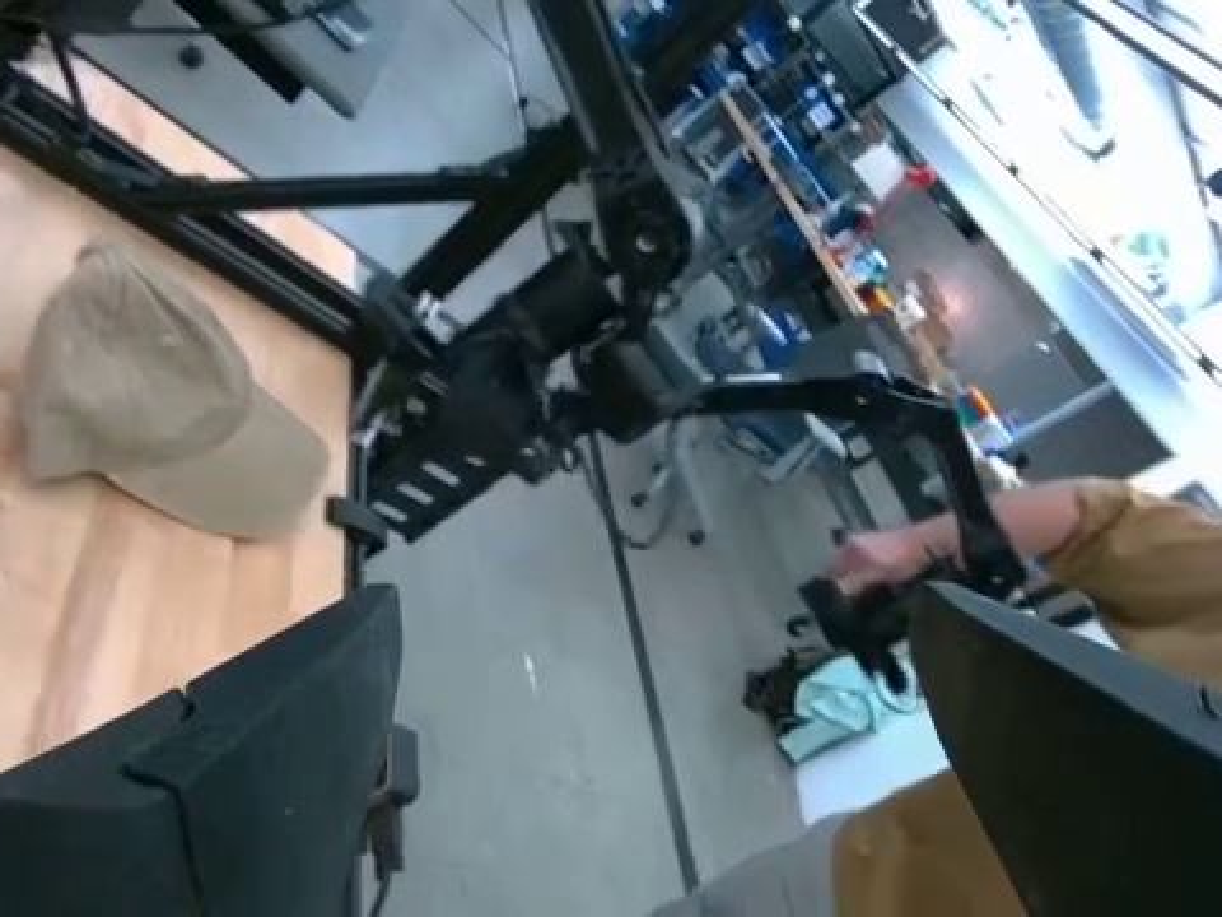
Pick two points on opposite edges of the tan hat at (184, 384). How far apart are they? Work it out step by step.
Actual size ≈ 13.8 cm
Edges: (148, 506), (208, 306)
Size in pixels = √((208 − 148)² + (506 − 306)²) = 209 px
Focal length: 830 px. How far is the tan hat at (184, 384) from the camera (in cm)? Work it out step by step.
Depth = focal length × actual size / size in pixels = 830 × 13.8 / 209 = 54.8 cm
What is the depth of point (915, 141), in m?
5.473
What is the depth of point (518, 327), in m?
0.548
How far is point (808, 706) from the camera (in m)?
2.447
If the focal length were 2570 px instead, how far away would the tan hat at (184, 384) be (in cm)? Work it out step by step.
Depth = focal length × actual size / size in pixels = 2570 × 13.8 / 209 = 169.7 cm
